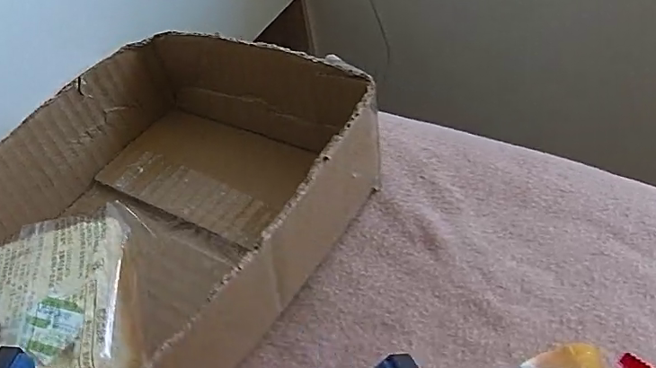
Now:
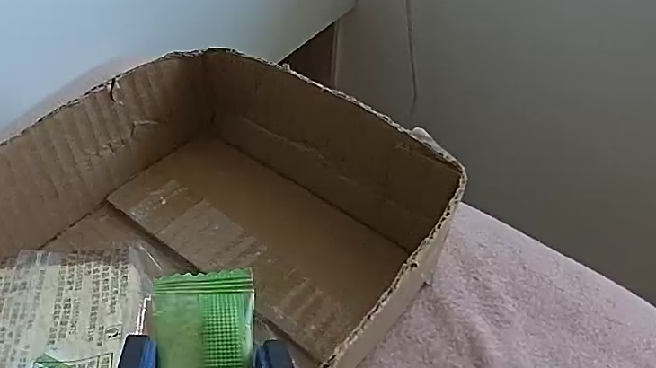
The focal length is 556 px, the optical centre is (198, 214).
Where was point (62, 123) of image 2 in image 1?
[43, 122]
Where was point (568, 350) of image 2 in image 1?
[521, 224]
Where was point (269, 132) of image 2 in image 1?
[220, 94]
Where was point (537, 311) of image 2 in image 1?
[486, 195]
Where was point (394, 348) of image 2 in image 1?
[351, 248]
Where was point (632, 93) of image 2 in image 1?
out of view
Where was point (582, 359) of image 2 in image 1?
[537, 229]
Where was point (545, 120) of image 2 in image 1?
[514, 43]
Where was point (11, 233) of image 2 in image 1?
[17, 220]
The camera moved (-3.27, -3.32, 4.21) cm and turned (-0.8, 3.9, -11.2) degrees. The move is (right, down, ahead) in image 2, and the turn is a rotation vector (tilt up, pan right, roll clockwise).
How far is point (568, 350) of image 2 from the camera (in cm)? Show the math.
In image 1: (521, 224)
Lens distortion: too large to triangulate
Depth ≈ 21.3 cm
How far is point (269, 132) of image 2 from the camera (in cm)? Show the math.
In image 1: (220, 94)
Lens distortion: small
With the camera's turn undone = (220, 94) rotated by (0.8, -3.9, 11.2) degrees = (206, 89)
Shift in x = 206 − 269 = -63 px
Pixels from centre = 206 − 198 = 8 px
Depth = (focal length × move right − pixels from centre × move ahead) ÷ shift = (556 × (-3.27) − 8 × 4.21) ÷ (-63) = (-1818.12 − 33.68) ÷ (-63) = -1851.8 ÷ (-63) = 29.4 cm
